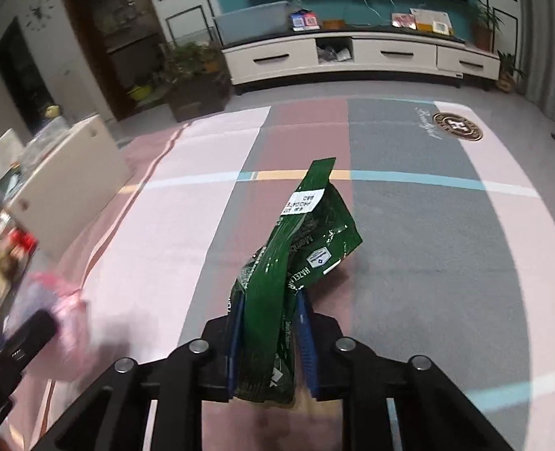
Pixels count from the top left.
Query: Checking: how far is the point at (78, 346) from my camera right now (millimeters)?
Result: 111 mm
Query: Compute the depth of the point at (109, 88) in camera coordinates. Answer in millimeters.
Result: 1941 mm
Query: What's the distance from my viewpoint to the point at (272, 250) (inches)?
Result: 4.2 in
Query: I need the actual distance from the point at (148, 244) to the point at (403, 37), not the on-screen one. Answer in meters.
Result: 1.809 m
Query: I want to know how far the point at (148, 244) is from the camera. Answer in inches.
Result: 9.5 in
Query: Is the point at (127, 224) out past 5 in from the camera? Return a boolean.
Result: true
